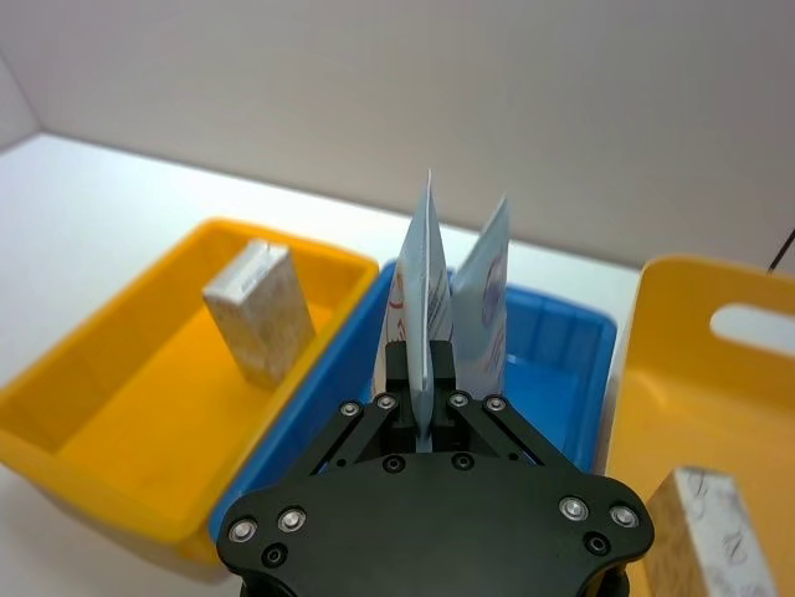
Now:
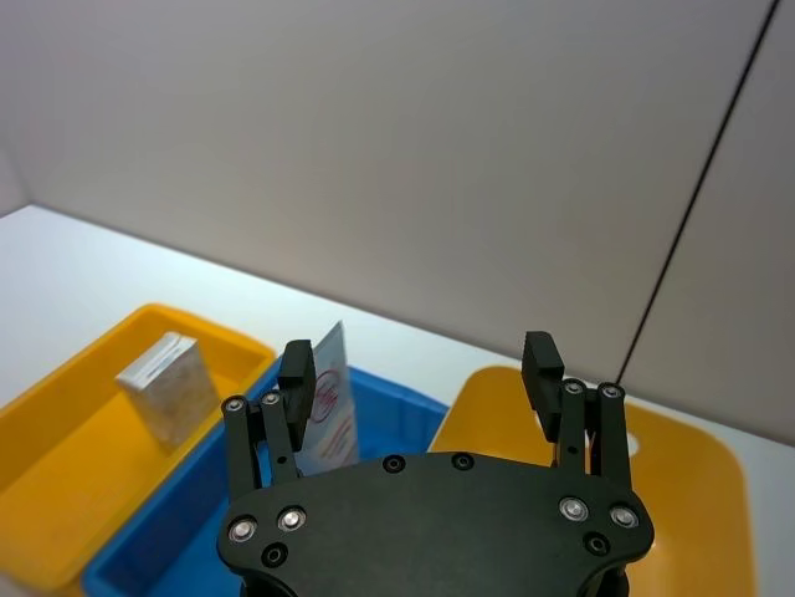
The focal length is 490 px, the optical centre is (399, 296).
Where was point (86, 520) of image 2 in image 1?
[176, 463]
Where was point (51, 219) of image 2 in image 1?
[69, 147]
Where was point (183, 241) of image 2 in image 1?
[226, 162]
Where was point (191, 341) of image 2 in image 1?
[283, 249]
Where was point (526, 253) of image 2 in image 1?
[672, 133]
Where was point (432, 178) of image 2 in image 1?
[563, 43]
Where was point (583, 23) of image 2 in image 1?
out of view
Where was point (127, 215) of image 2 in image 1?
[158, 136]
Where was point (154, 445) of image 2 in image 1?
[241, 375]
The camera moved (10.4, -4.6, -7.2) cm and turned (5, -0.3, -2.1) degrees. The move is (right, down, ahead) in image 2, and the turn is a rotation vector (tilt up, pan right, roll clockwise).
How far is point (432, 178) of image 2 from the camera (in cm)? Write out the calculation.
Match in image 1: (563, 43)
Lens distortion: small
With the camera's turn undone = (563, 43) rotated by (-5, 0.3, 2.1) degrees = (567, 100)
Parallax in x = 567 − 432 = 135 px
Pixels from centre = 567 − 399 = 168 px
Depth = (focal length × move right − pixels from centre × move ahead) / parallax = (490 × 10.4 − 168 × (-7.2)) / 135 = (5096 − (-1209.6)) / 135 = 6305.6 / 135 = 46.7 cm
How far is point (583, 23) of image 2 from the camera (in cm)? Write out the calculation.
Match in image 1: out of view, so can't triangulate
Depth ≈ 32.7 cm
